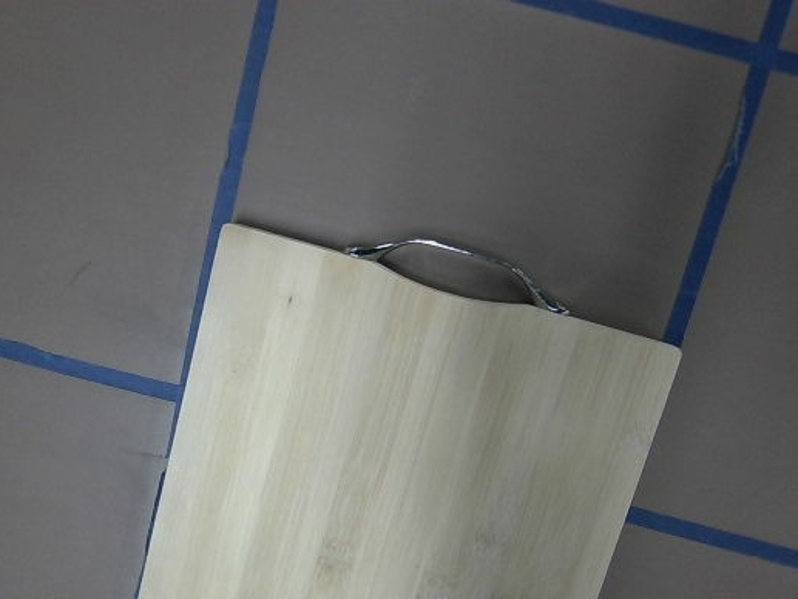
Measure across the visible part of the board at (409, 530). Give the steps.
Actual size ≈ 24.1 cm
Endpoints: (168, 464), (601, 584)
Size in pixels = √((601 − 168)² + (584 − 464)²) = 449 px
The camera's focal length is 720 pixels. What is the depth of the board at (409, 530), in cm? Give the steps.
Depth = focal length × actual size / size in pixels = 720 × 24.1 / 449 = 38.6 cm
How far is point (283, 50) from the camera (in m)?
0.36
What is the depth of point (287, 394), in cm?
37.6
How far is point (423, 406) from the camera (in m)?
0.37
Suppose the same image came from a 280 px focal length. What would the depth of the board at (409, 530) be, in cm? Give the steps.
Depth = focal length × actual size / size in pixels = 280 × 24.1 / 449 = 15.0 cm
